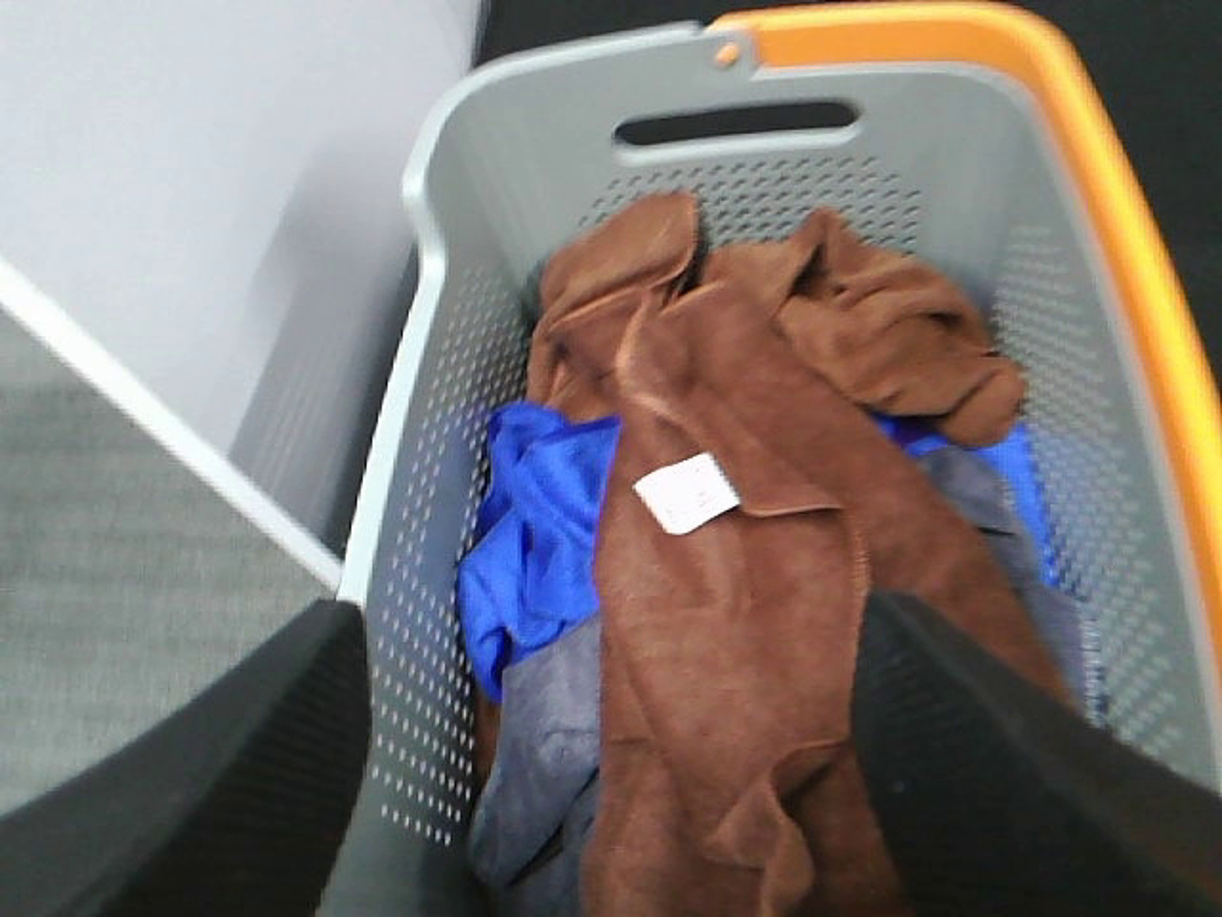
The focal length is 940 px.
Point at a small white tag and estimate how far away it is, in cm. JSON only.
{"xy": [684, 491], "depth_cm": 37.0}
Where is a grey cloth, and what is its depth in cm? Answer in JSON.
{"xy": [545, 765], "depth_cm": 36.6}
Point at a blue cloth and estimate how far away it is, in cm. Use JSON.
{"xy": [535, 516], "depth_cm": 42.1}
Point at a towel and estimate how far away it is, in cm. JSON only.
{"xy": [743, 612], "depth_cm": 35.7}
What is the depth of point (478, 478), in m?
0.444
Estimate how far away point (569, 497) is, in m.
0.418
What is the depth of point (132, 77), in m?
0.436
